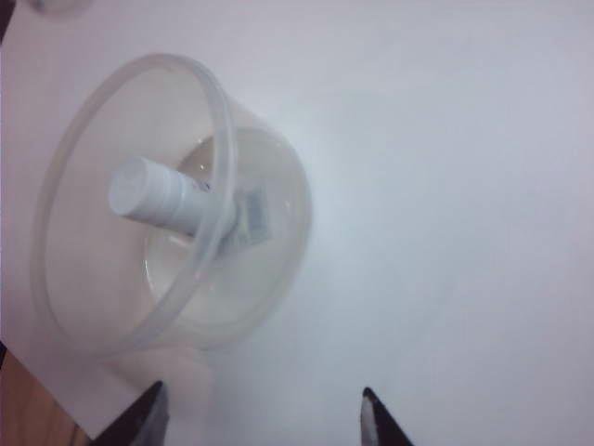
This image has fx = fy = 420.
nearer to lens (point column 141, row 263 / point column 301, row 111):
Point column 301, row 111
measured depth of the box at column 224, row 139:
17.3 centimeters
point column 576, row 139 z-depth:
16.3 centimeters
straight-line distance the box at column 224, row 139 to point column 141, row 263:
16.8 centimeters
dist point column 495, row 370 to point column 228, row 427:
14.2 centimeters
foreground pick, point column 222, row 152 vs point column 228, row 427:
Point column 222, row 152
